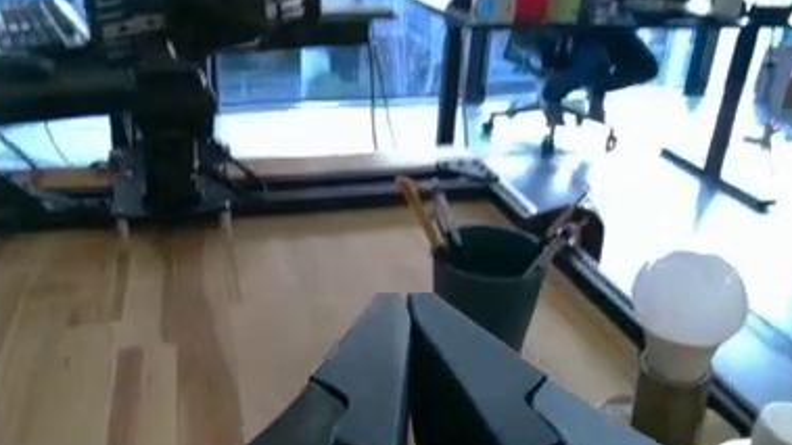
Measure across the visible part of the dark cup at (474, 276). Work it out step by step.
Physical size ≈ 7.2 cm
Edge pixels: (434, 263), (537, 297)
Apparent size = sqrt((537 - 434)^2 + (297 - 263)^2) = 108 px
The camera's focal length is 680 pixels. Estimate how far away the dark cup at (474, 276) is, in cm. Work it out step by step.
Distance = focal length * physical size / apparent size = 680 * 7.2 / 108 = 45.3 cm
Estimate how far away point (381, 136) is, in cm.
339.5
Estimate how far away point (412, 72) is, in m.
3.69
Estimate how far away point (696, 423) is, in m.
0.39
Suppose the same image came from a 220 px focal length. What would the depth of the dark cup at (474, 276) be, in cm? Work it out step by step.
Distance = focal length * physical size / apparent size = 220 * 7.2 / 108 = 14.7 cm
